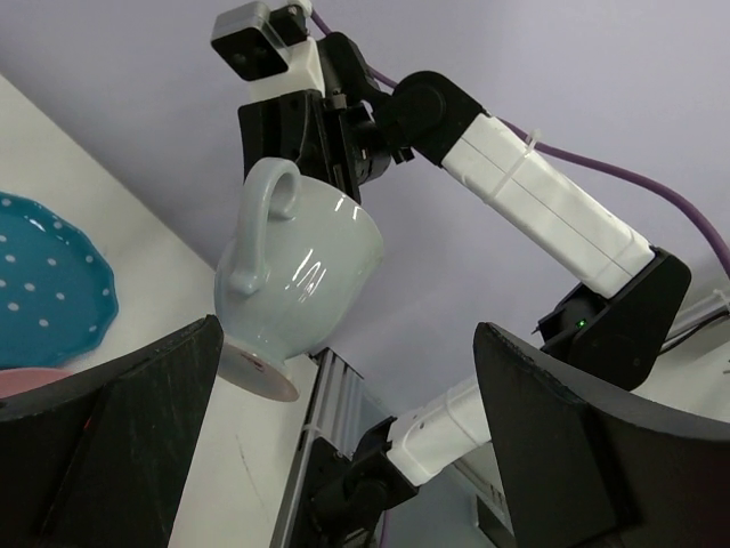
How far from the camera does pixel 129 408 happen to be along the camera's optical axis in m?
0.09

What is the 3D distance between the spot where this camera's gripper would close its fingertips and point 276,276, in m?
0.07

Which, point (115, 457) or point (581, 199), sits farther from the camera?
point (581, 199)

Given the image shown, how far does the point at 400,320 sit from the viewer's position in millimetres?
751

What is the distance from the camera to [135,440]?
9.5cm

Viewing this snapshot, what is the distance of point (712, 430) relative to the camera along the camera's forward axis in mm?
60

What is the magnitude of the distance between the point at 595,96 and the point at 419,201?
267 mm

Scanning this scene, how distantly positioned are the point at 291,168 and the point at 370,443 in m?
0.37

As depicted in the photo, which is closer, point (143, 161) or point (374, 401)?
point (143, 161)

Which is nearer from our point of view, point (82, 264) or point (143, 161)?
point (82, 264)

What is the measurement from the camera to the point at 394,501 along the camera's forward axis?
467mm

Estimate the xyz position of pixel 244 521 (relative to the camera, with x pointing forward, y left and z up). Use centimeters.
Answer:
(45.8, 12.3, -25.3)

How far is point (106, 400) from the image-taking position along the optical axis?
0.277 ft

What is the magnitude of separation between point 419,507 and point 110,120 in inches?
29.30

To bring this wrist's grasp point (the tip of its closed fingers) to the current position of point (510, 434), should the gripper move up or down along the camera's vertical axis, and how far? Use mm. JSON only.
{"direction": "down", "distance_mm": 22}

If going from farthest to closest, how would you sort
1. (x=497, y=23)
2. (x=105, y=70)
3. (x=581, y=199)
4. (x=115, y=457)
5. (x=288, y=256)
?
(x=105, y=70), (x=497, y=23), (x=581, y=199), (x=288, y=256), (x=115, y=457)

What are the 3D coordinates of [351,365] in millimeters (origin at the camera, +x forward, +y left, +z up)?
(802, 21, -159)

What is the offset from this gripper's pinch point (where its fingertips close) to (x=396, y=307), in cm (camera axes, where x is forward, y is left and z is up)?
(59.1, -6.0, -3.3)

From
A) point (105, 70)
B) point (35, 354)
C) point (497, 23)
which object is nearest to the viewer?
point (35, 354)

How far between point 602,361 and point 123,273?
0.51m

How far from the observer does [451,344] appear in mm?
767

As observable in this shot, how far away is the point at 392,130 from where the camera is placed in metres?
0.35

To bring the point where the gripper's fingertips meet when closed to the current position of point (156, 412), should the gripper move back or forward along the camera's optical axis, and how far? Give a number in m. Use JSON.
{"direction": "back", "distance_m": 0.045}

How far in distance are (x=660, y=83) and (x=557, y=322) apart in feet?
1.28

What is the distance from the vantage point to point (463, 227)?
667mm

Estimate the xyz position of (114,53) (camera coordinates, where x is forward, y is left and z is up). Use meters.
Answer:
(0.582, 0.328, 0.295)

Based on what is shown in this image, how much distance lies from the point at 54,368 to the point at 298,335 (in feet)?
0.98
